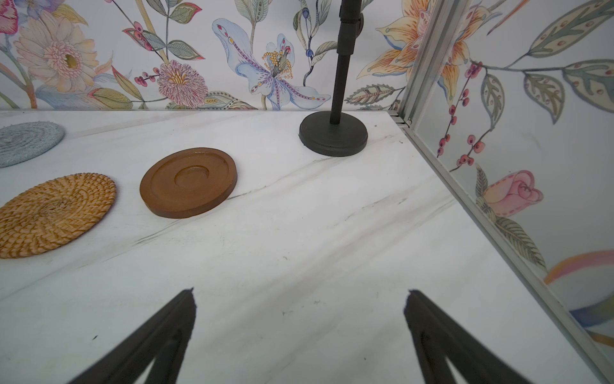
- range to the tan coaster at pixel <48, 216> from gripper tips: 28.4 cm
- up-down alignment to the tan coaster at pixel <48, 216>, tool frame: down by 3.8 cm
